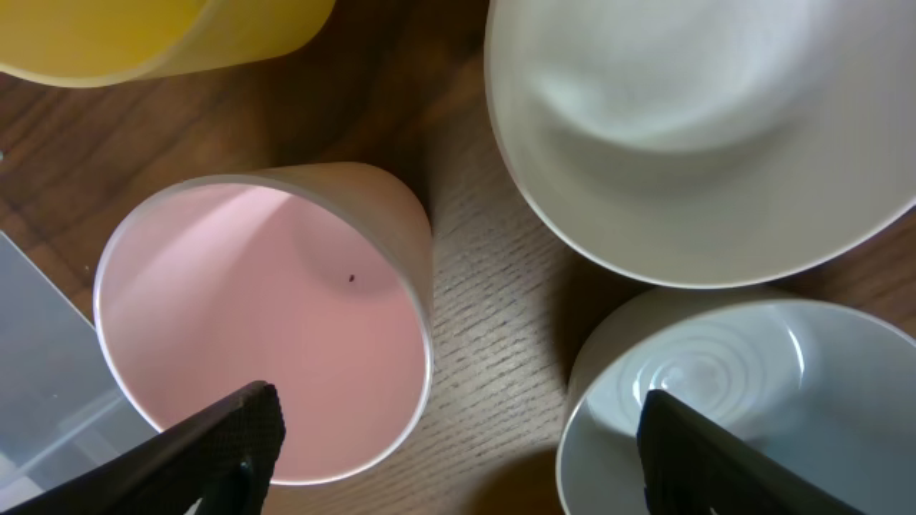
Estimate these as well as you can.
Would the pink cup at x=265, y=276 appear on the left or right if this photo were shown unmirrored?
left

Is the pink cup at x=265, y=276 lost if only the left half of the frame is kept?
no

